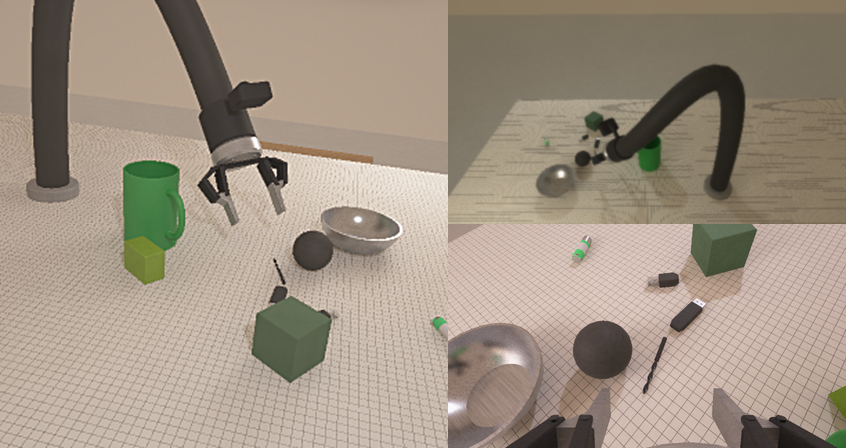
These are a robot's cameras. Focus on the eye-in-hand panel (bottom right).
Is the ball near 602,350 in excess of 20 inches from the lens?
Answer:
Nope.
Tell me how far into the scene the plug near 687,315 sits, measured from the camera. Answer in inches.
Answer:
9.8 inches.
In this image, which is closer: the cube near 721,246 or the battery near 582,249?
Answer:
The cube.
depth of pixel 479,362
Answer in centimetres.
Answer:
23.6 centimetres.
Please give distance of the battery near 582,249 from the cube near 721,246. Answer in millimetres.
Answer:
203 millimetres.
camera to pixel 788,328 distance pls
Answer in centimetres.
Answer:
23.8 centimetres.
